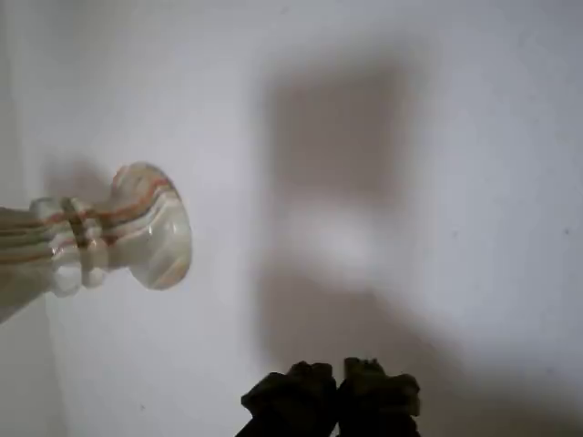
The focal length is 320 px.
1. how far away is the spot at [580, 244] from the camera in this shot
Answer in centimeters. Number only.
7.9
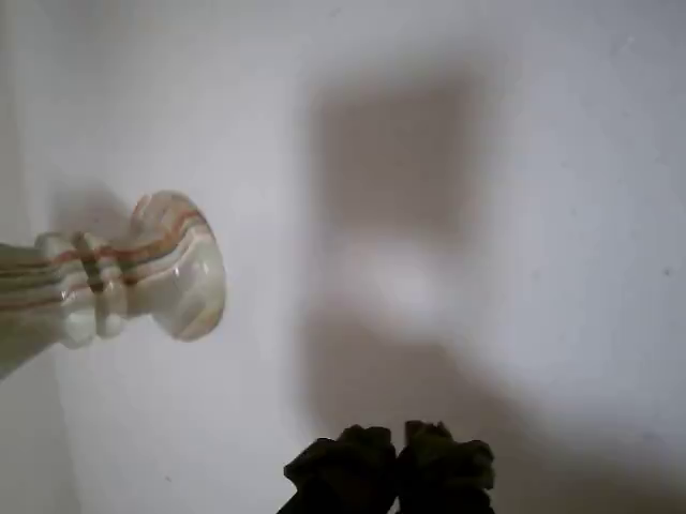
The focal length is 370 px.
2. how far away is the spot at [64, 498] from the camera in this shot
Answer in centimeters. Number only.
44.4
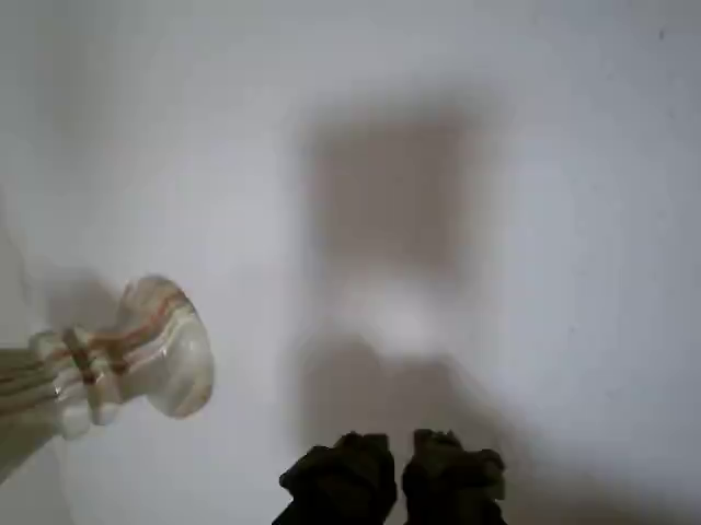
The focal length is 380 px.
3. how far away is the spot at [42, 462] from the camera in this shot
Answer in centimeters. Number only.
40.3
